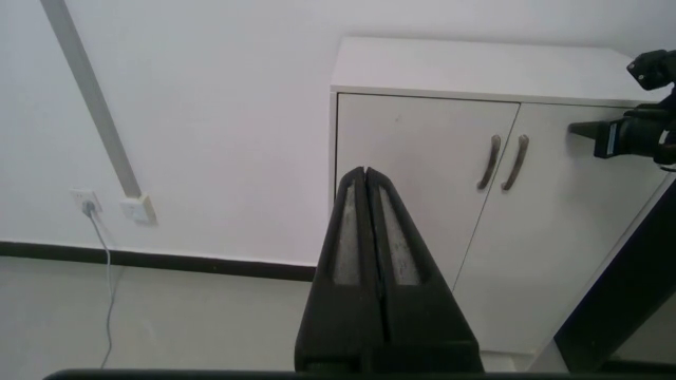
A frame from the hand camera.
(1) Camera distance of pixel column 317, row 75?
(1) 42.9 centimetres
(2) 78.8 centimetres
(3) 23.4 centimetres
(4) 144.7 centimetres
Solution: (2) 78.8 centimetres
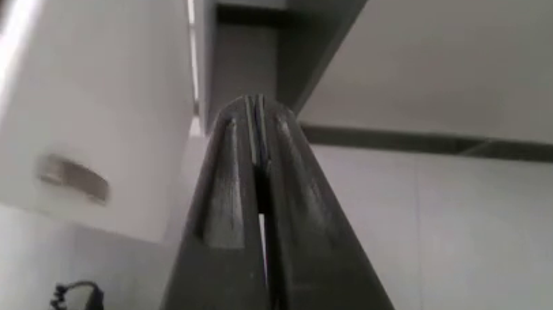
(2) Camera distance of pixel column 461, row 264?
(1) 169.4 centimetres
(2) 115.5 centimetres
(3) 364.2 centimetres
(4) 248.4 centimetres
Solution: (2) 115.5 centimetres
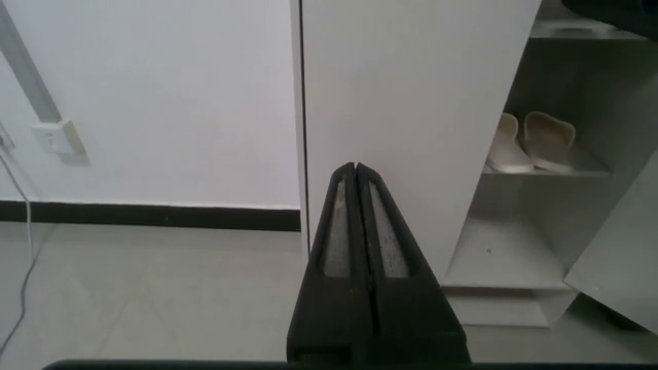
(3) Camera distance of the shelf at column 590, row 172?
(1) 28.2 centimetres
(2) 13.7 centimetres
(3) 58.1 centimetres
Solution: (3) 58.1 centimetres
